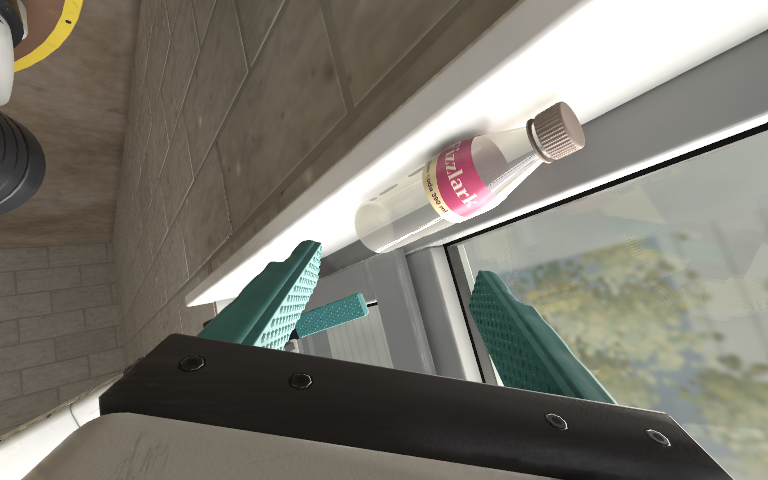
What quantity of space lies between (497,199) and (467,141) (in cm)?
4.6

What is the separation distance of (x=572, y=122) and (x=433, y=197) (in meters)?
0.098

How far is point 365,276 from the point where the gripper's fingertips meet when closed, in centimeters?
30.0

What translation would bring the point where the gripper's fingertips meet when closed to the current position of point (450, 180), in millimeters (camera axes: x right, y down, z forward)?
(40, -62, 52)

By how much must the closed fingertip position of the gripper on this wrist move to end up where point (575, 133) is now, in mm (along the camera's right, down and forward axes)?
(106, -83, 15)

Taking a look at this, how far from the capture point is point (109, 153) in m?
2.165

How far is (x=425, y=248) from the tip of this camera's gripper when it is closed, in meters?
0.243

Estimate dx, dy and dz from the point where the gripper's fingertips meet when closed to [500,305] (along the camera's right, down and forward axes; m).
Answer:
(0.043, 0.008, -0.040)

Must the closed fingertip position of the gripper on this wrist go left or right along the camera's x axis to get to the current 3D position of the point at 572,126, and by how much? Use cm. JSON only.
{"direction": "right", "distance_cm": 10.4}

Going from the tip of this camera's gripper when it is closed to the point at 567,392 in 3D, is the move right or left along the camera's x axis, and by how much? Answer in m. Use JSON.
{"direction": "right", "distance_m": 0.044}

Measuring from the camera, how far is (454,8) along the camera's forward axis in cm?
27.1

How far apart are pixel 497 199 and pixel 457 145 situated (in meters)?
0.048

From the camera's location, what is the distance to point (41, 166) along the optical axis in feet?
1.208

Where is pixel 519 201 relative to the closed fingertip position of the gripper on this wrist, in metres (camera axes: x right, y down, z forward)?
(0.124, -0.057, 0.143)

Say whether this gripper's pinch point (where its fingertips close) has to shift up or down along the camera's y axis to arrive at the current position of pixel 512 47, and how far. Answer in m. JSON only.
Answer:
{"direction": "up", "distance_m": 0.120}

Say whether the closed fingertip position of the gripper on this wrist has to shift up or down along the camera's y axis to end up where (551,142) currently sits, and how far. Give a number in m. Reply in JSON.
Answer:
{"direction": "up", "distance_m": 0.077}

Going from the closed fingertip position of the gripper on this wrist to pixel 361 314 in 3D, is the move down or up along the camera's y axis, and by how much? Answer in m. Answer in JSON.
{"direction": "down", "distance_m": 0.057}

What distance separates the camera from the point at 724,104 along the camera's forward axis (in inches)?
8.68

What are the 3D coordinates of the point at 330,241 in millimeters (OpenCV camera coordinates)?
(-78, 2, 491)

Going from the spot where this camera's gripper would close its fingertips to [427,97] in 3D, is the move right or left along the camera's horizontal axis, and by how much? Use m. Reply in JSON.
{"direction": "right", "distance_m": 0.021}
